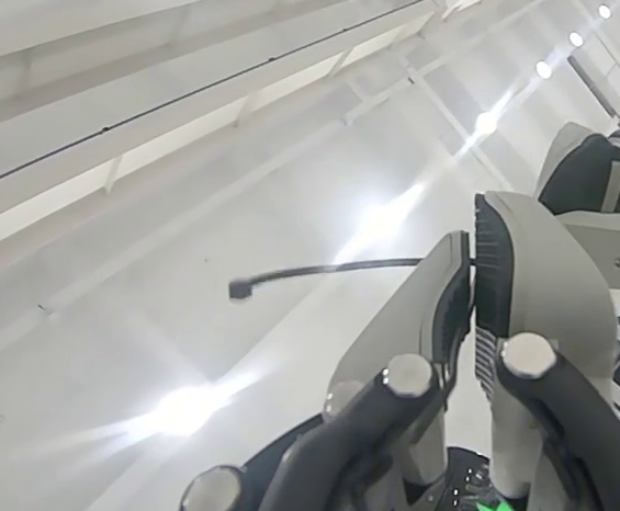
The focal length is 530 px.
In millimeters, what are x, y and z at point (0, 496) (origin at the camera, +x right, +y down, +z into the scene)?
(-2035, 1610, 4005)

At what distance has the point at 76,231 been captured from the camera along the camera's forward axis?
14.930ft

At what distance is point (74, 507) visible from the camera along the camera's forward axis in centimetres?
408.5

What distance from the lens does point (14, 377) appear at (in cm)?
422.2

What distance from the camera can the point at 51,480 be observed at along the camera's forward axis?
4101 millimetres

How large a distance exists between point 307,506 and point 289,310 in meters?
4.607

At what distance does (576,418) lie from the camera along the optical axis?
0.073 metres

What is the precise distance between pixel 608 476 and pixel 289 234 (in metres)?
4.723

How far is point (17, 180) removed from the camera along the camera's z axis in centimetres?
404.4

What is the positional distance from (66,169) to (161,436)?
2067mm

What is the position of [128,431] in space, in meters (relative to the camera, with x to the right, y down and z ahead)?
(-1.289, 1.302, 4.292)

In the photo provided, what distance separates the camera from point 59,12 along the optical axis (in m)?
3.983

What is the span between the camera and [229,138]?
4.914 m

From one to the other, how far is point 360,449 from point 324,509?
0.010 m
